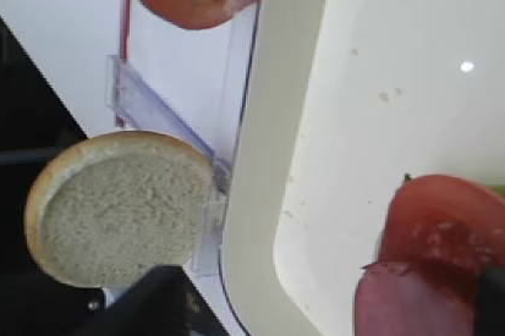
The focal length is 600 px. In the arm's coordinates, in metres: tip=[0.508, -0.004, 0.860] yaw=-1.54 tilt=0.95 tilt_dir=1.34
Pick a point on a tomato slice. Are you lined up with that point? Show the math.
Tomato slice: at (464, 229)
Going straight down, the gripper lands at: (455, 272)
Error right in the image ≈ -0.007 m
Error up in the image ≈ 0.006 m
Image right, in the arm's axes = (cos(yaw), sin(yaw)) = (cos(-1.54), sin(-1.54)) = (0.031, -1.000)
Image up, in the arm's axes = (-sin(yaw), cos(yaw)) = (1.000, 0.031)
Move = error right · image right + error up · image up = -0.007 · (0.031, -1.000) + 0.006 · (1.000, 0.031) = (0.006, 0.007) m
Goal = tip + move = (0.508, -0.004) + (0.006, 0.007) = (0.514, 0.003) m
Distance to move = √(0.006² + 0.007²) = 0.009 m
Lined up (within 0.02 m)? 0.009 < 0.02, so yes
